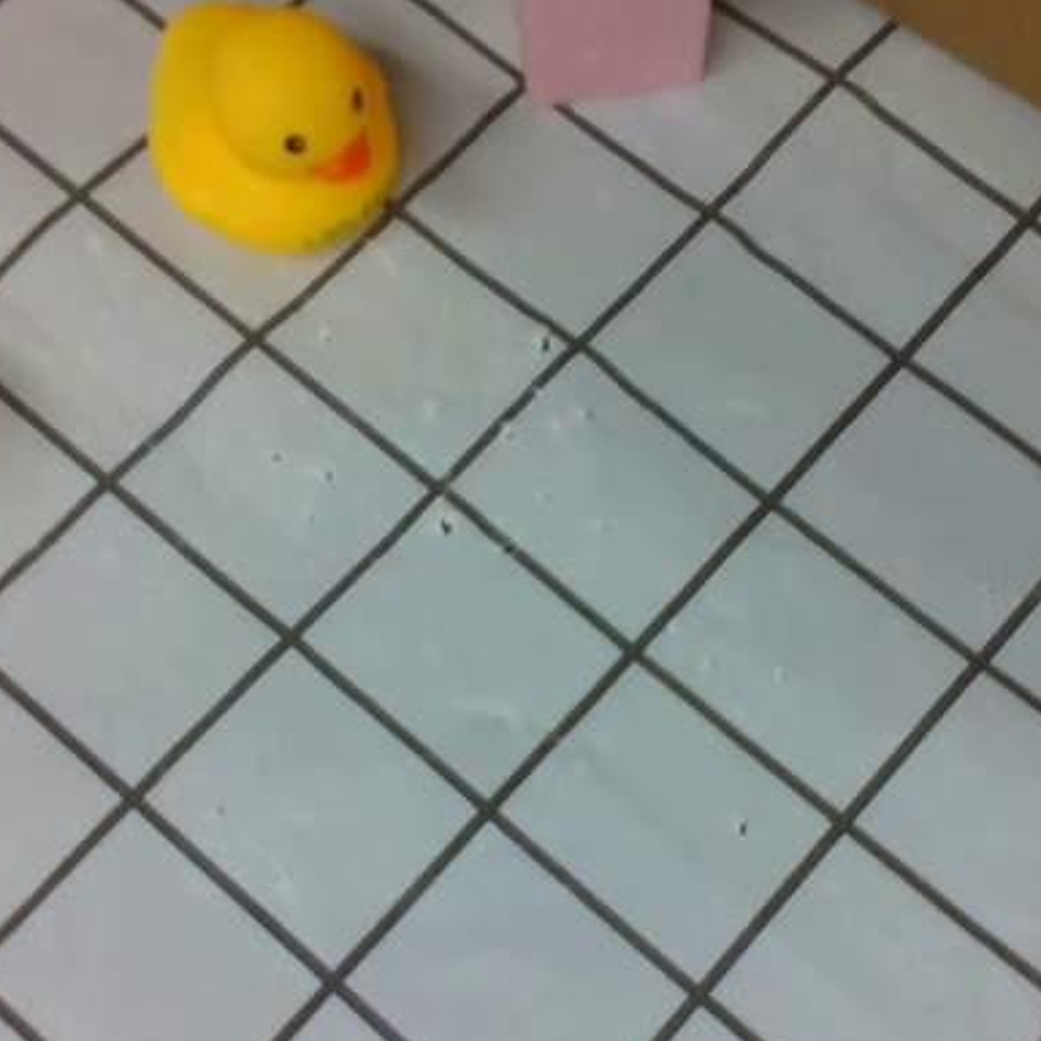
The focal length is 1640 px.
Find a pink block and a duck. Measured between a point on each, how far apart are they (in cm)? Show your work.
Pink block: pixel (589, 47), depth ≈ 31.7 cm
Duck: pixel (275, 136), depth ≈ 29.2 cm
Offset in the image plane ≈ 6.2 cm
Depth offset = 31.7 − 29.2 = 2.5 cm
Straight-line distance = √(offset in the image plane² + depth offset²) = √(6.2² + 2.5²) = 6.7 cm
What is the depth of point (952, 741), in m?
0.293
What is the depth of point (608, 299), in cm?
32.0
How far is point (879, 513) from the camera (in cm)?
30.6
